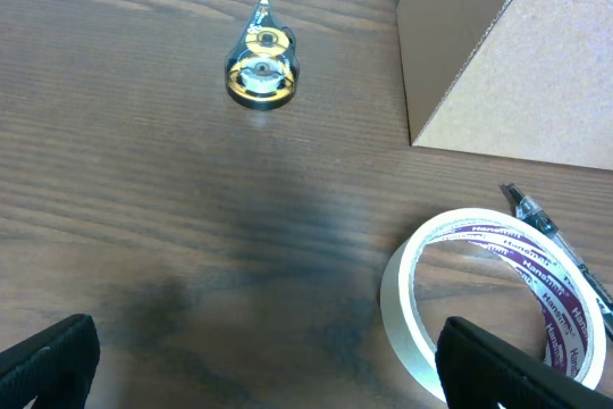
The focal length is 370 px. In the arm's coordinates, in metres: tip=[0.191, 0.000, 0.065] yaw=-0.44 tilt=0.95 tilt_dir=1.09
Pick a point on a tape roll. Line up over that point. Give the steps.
Tape roll: pixel (485, 227)
Going straight down, the gripper lands at: (250, 363)
Gap right in the image ~ 0.114 m
Gap up in the image ~ 0.063 m
Image right, in the arm's axes = (cos(yaw), sin(yaw)) = (cos(-0.44), sin(-0.44)) = (0.905, -0.426)
Image up, in the arm's axes = (-sin(yaw), cos(yaw)) = (0.426, 0.905)
Move = gap right * image right + gap up * image up = 0.114 * (0.905, -0.426) + 0.063 * (0.426, 0.905) = (0.130, 0.008) m
Target = tip + move = (0.191, 0.000) + (0.130, 0.008) = (0.321, 0.008) m
Length of the move = sqrt(0.130**2 + 0.008**2) = 0.130 m
Already lined up (within 0.02 m)? 0.130 >= 0.02, so no
